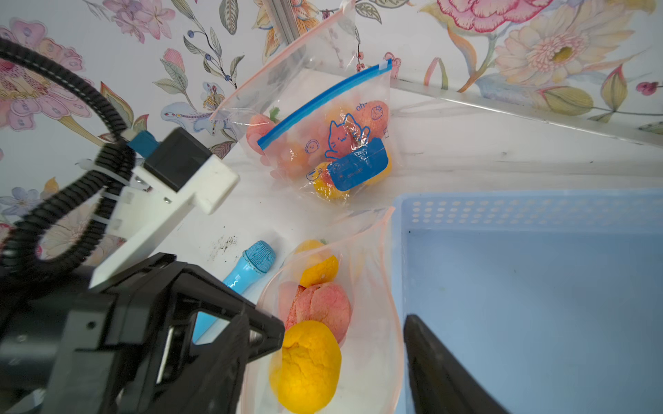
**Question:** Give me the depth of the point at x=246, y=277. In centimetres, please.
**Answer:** Along the camera's viewing axis, the point at x=246, y=277 is 35.2 centimetres out.

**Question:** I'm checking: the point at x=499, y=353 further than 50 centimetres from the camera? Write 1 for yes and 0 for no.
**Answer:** 0

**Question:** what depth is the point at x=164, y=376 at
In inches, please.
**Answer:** The point at x=164, y=376 sits 4.9 inches from the camera.

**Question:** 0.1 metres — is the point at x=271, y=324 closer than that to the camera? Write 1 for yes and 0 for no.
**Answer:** 0

